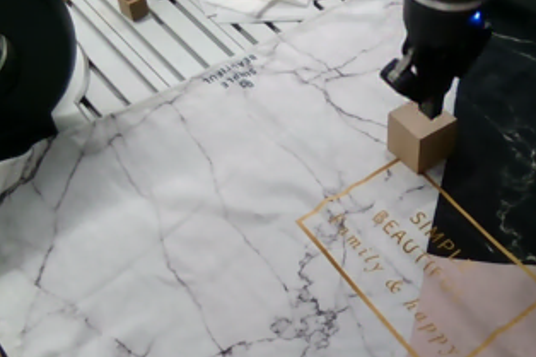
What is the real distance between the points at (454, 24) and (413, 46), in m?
0.051
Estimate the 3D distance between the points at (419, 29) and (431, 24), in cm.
1.6
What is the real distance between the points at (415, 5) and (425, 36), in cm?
2.9
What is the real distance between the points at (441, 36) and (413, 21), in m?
0.027
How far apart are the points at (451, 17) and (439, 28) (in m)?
0.015
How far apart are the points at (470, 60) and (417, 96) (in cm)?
6.7
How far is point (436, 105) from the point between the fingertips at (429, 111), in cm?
2.6
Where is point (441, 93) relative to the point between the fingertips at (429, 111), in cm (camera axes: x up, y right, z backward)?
1.3, 1.0, 3.3
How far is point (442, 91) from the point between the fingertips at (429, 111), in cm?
3.7
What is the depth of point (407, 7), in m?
0.678
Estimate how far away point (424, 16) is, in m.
0.665
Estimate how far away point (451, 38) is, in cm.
67.8
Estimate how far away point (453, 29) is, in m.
0.670
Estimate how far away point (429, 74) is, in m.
0.747
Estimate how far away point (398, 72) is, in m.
0.713
